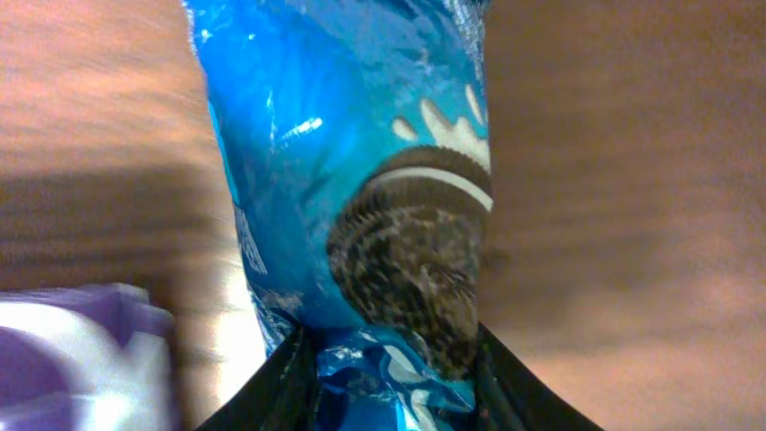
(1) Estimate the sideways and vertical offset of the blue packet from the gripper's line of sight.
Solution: You'd go 0.5 cm to the left and 6.5 cm up.
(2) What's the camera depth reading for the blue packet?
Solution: Depth: 6.1 cm.
